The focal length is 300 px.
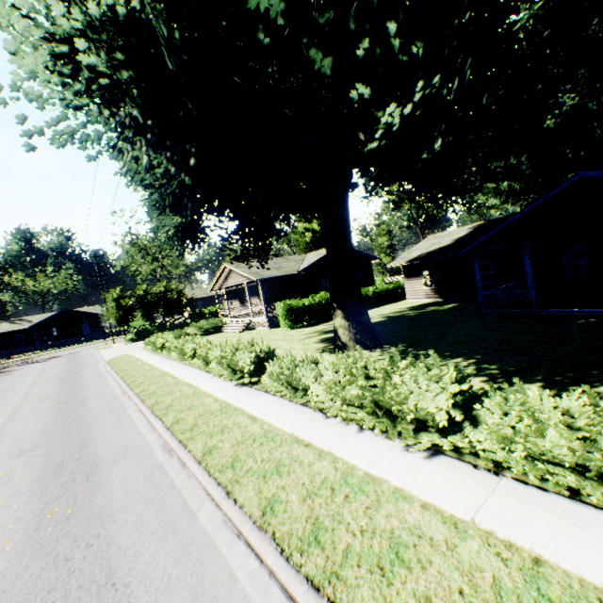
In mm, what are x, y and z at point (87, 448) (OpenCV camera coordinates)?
(-6099, 4168, 8578)

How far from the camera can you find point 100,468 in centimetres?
725

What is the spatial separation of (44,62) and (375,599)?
41.6 feet

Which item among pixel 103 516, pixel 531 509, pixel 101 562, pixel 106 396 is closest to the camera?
pixel 531 509

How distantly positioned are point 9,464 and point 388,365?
10715 millimetres

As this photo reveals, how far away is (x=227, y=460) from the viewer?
21.0ft

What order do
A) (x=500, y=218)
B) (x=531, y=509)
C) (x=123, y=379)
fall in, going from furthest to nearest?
(x=500, y=218) → (x=123, y=379) → (x=531, y=509)

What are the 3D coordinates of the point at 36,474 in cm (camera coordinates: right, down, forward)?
(-663, 432, 754)

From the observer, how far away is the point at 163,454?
740 cm

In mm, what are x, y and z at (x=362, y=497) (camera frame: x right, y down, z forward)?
(934, 3019, 4633)

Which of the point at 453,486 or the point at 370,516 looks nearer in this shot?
the point at 370,516

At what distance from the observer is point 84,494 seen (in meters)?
6.30

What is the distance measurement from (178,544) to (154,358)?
19.0m

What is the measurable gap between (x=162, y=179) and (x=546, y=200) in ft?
57.0

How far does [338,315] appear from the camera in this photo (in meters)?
14.0

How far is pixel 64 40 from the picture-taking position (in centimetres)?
775

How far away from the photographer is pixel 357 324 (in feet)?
45.2

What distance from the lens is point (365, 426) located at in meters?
6.34

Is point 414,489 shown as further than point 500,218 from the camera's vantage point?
No

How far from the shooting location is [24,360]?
40219 mm

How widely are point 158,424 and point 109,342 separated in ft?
138

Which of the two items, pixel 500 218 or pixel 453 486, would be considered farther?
pixel 500 218

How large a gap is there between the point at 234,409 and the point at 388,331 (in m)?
10.4
